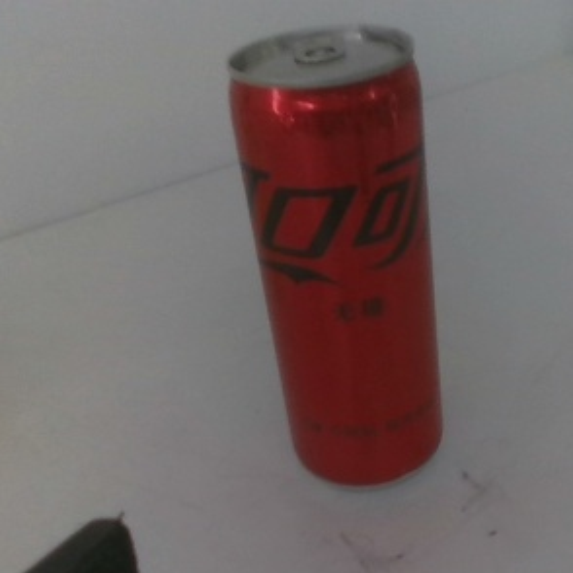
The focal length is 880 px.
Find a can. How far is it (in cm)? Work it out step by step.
Location: (343, 254)
Edges: (260, 267), (430, 246)
Apparent span = √((430 − 260)² + (267 − 246)²) = 171 px
Actual span ≈ 5.3 cm
Distance from the camera = focal length × actual span ÷ apparent span = 880 × 5.3 ÷ 171 = 27.3 cm
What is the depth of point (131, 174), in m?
0.579
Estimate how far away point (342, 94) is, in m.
0.228
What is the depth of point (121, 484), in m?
0.332
